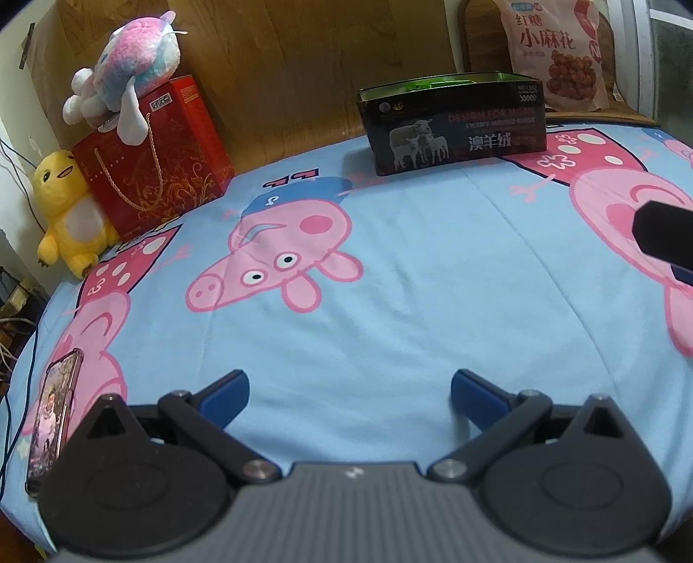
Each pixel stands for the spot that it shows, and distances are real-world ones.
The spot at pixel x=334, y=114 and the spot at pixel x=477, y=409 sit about 50.0 centimeters from each other.
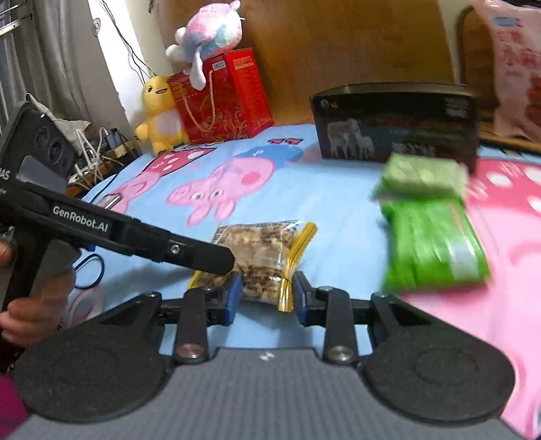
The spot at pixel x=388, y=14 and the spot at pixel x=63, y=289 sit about 56.2 centimeters from each other.
